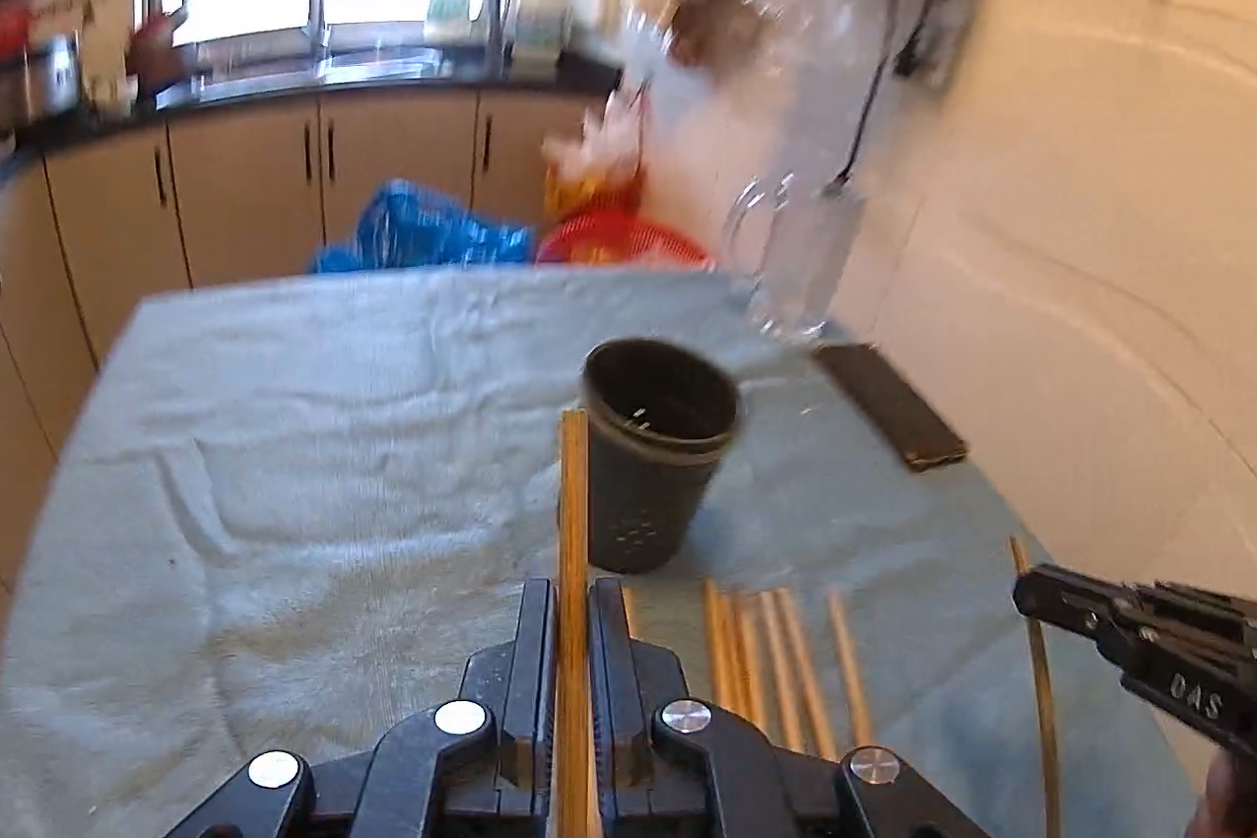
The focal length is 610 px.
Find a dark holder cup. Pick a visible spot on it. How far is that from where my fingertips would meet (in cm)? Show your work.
Where the fingertips would meet: at (572, 598), depth ≈ 13.1 cm
Dark holder cup: at (663, 413), depth ≈ 31.6 cm
Forward = object depth − fingertip depth = 31.6 − 13.1 = 18.5 cm
Right of the fingertips ≈ 4.7 cm
Down from the fingertips ≈ -4.9 cm
Distance = √(forward² + right² + down²) = √(18.5² + 4.7² + (-4.9)²) = 19.7 cm
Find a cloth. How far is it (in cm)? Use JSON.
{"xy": [301, 501], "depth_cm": 32.3}
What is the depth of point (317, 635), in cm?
26.2
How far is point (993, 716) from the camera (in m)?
0.260
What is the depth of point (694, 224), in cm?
107.5
